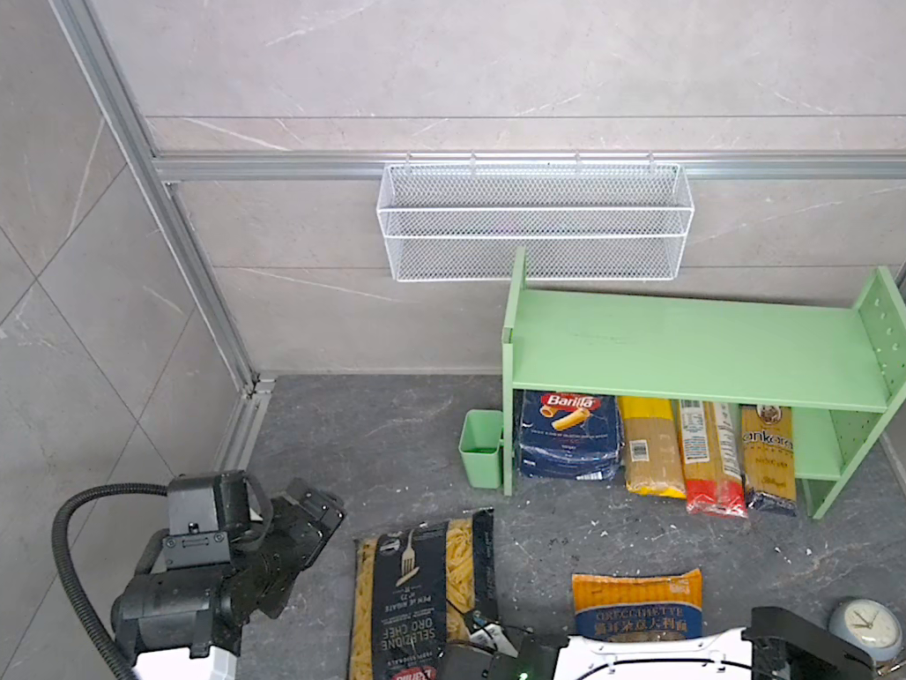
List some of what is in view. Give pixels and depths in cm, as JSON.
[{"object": "blue Barilla rigatoni box", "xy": [573, 435], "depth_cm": 90.0}, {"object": "yellow spaghetti bag", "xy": [650, 426], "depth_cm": 95.5}, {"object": "green two-tier shelf", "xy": [813, 359], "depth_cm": 92.1}, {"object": "white wire mesh basket", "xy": [580, 228], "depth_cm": 90.0}, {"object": "small green cup", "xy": [480, 442], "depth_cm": 109.0}]
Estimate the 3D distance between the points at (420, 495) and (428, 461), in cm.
6.9
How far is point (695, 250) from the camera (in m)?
1.05
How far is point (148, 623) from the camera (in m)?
0.45
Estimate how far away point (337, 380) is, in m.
1.23
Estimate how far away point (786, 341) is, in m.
0.90
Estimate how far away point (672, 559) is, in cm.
98.3
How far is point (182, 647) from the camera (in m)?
0.44
